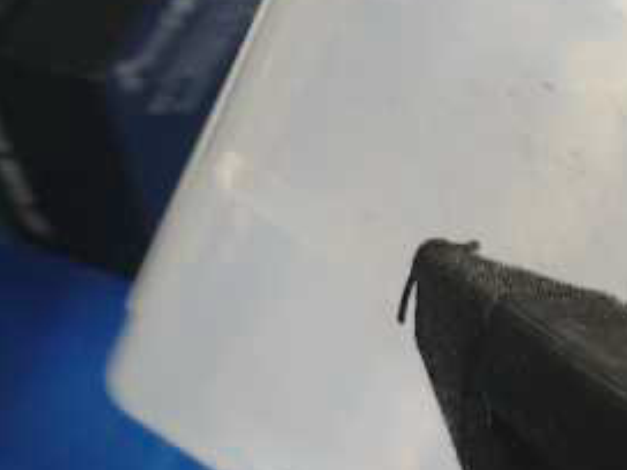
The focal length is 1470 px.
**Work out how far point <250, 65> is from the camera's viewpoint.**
38.9 centimetres

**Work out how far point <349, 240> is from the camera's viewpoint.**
38.1 centimetres

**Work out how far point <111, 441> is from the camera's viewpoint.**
36.4 centimetres

